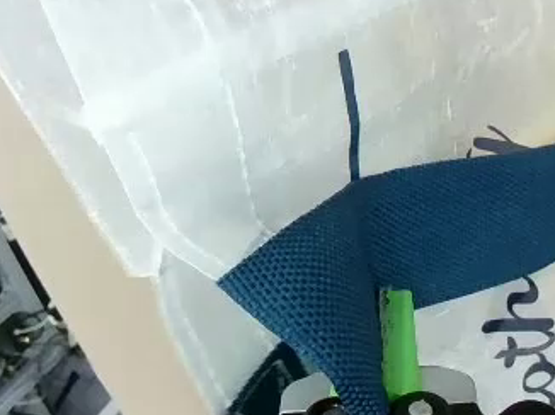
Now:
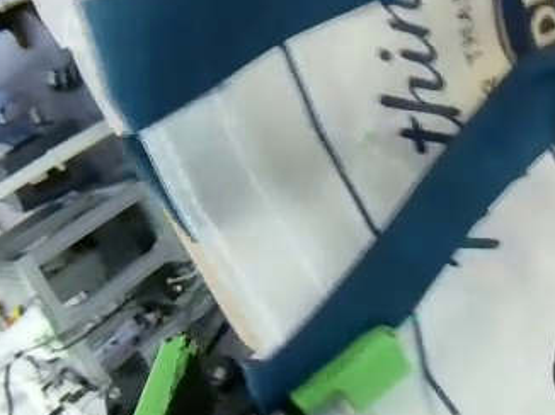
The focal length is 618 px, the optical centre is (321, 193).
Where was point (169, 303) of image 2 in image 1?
[15, 354]
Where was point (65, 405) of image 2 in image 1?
out of view
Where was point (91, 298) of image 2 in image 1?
out of view
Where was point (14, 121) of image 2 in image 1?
out of view
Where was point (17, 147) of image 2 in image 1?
out of view
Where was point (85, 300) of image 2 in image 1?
out of view
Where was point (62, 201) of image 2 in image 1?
out of view
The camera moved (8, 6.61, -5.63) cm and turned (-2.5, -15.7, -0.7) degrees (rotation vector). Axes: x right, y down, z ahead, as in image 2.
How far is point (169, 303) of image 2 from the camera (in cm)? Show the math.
In image 1: (15, 354)
Lens distortion: too large to triangulate
Depth ~ 260.9 cm
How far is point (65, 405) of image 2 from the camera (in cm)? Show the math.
In image 1: out of view, so can't triangulate
Depth ~ 231.4 cm
